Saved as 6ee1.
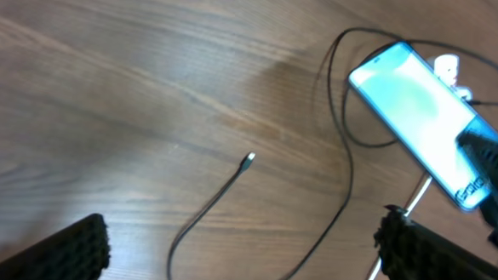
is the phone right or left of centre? Right.
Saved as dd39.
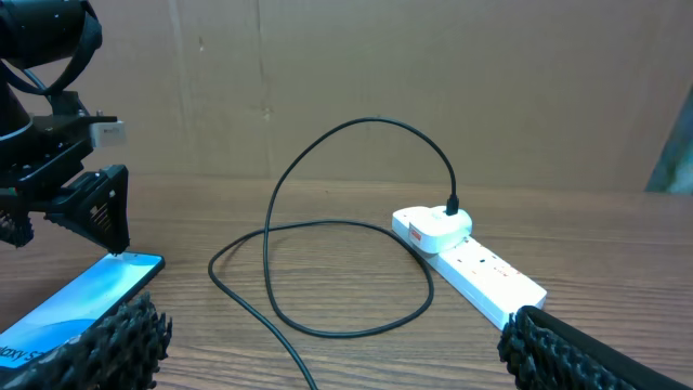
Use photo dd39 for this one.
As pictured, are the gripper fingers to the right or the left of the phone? Right.
